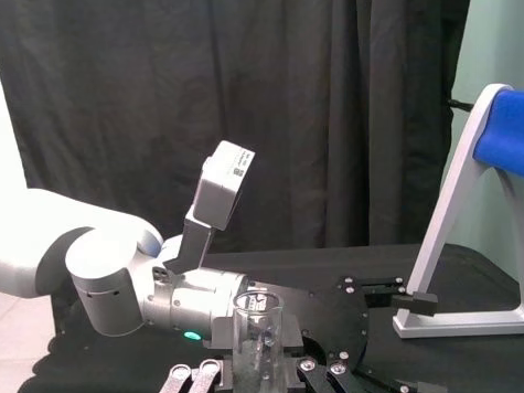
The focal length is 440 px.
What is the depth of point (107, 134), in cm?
122.3
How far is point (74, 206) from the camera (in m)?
0.428
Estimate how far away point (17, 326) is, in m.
1.797
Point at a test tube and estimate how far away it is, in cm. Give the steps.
Pixel: (257, 343)
Edges: (233, 354), (281, 354)
Span in the image = 281 − 233 = 48 px
Actual span ≈ 1.6 cm
Distance from the camera = focal length × actual span / span in the image = 440 × 1.6 / 48 = 14.7 cm
